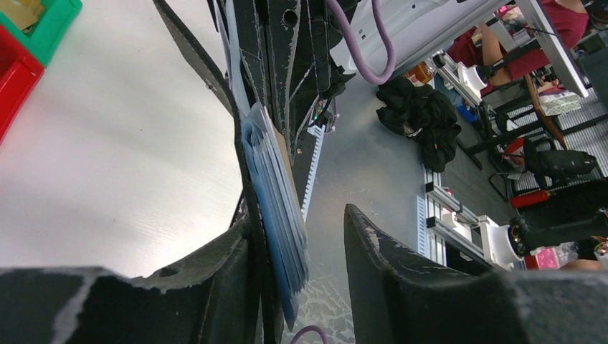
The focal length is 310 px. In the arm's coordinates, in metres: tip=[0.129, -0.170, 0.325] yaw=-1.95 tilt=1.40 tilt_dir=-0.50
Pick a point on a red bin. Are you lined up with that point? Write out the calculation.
Red bin: pixel (21, 69)
Where the gripper would land, going straight down: (155, 286)
Offset right in the picture ≈ -0.192 m
Offset up in the picture ≈ 0.208 m
Picture right, in the arm's axes = (cos(yaw), sin(yaw)) = (cos(-1.95), sin(-1.95)) = (-0.370, -0.929)
Picture up, in the arm's axes = (-sin(yaw), cos(yaw)) = (0.929, -0.370)
Move = offset right × picture right + offset up × picture up = -0.192 × (-0.370, -0.929) + 0.208 × (0.929, -0.370) = (0.264, 0.101) m
Goal = tip + move = (0.129, -0.170) + (0.264, 0.101) = (0.393, -0.069) m
Length of the move = √(0.264² + 0.101²) = 0.283 m
Lined up (within 0.02 m)? 0.283 ≥ 0.02, so no
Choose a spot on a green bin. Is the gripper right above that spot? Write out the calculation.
Green bin: pixel (41, 39)
Where the gripper would land, going straight down: (155, 286)
Offset right in the picture ≈ -0.190 m
Offset up in the picture ≈ 0.258 m
Picture right, in the arm's axes = (cos(yaw), sin(yaw)) = (cos(-1.95), sin(-1.95)) = (-0.370, -0.929)
Picture up, in the arm's axes = (-sin(yaw), cos(yaw)) = (0.929, -0.370)
Move = offset right × picture right + offset up × picture up = -0.190 × (-0.370, -0.929) + 0.258 × (0.929, -0.370) = (0.310, 0.081) m
Goal = tip + move = (0.129, -0.170) + (0.310, 0.081) = (0.439, -0.089) m
Length of the move = √(0.310² + 0.081²) = 0.320 m
Lined up (within 0.02 m)? 0.320 ≥ 0.02, so no
